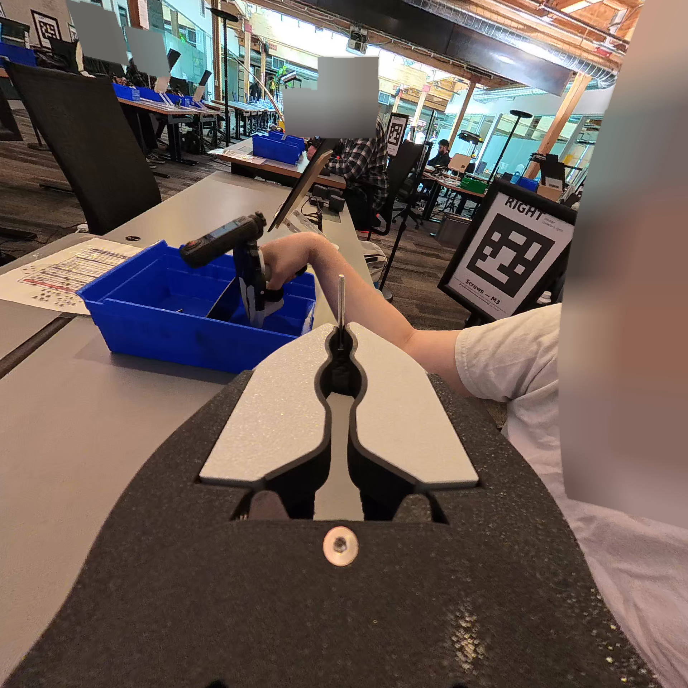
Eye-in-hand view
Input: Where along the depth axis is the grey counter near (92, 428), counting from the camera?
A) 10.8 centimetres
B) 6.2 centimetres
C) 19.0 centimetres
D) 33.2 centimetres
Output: D)
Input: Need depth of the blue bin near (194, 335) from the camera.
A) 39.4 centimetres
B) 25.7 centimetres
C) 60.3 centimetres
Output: A)
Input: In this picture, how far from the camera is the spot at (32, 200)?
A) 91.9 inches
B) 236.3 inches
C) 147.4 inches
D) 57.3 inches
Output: A)
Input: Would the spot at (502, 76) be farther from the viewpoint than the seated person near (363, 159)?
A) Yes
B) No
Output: A)
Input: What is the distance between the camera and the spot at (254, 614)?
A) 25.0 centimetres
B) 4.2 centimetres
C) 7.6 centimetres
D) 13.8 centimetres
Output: B)
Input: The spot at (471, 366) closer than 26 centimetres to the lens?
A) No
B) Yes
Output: A)
